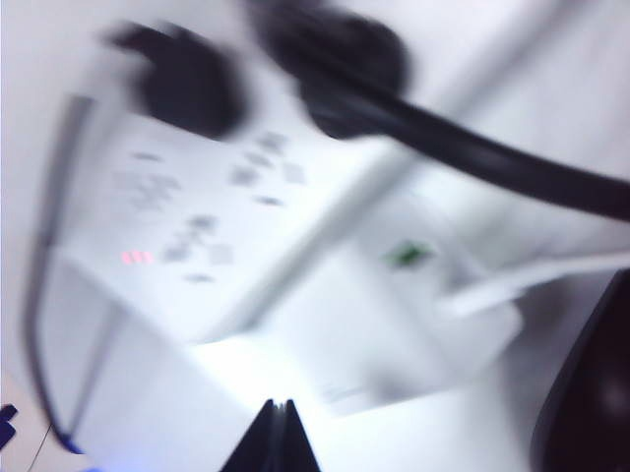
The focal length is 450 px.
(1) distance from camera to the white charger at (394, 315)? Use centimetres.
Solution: 17.5 cm
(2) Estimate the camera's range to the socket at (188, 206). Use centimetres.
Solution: 17.9 cm
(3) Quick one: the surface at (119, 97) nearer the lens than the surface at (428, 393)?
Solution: No
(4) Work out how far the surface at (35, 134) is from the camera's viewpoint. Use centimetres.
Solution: 26.1 cm
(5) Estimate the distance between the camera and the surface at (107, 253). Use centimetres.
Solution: 23.5 cm
